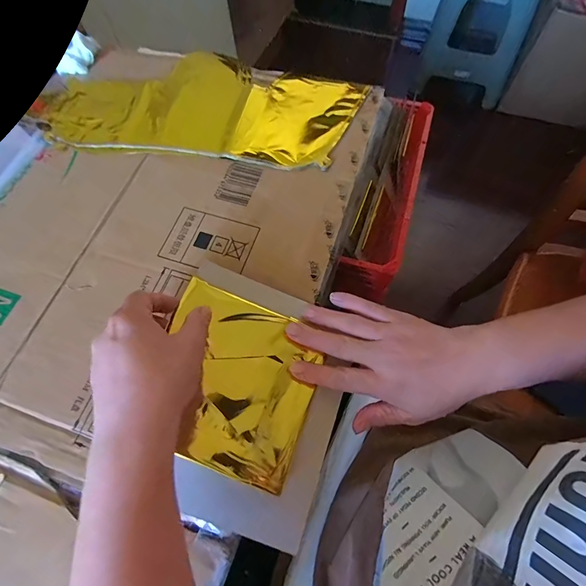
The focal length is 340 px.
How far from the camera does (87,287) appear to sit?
344 mm

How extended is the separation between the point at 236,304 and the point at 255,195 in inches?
5.48

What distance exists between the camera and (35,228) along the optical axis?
384 mm

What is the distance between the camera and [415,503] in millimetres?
294

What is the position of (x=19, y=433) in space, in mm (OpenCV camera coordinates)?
(-231, 119, 290)

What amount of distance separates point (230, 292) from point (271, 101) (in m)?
0.279

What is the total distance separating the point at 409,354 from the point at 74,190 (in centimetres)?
40.6

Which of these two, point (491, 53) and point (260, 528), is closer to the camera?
point (260, 528)

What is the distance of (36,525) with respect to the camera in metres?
0.261

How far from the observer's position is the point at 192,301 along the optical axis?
305mm

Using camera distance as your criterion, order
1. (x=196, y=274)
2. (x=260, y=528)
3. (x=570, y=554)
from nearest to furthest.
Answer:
1. (x=570, y=554)
2. (x=260, y=528)
3. (x=196, y=274)

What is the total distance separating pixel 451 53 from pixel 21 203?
189.7cm

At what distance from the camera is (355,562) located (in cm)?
31.8

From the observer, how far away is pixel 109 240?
364 millimetres

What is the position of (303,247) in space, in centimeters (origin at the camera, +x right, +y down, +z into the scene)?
(1.1, -4.7, 35.8)

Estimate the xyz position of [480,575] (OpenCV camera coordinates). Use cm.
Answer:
(10.2, 15.4, 18.7)

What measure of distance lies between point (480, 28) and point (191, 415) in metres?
1.868

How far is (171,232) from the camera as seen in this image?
1.199 ft

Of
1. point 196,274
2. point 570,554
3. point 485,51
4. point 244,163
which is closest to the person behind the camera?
point 570,554

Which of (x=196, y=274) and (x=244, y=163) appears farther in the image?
(x=244, y=163)

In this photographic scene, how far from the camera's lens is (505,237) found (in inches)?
53.38

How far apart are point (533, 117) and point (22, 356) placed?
2130mm

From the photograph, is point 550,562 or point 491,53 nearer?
point 550,562
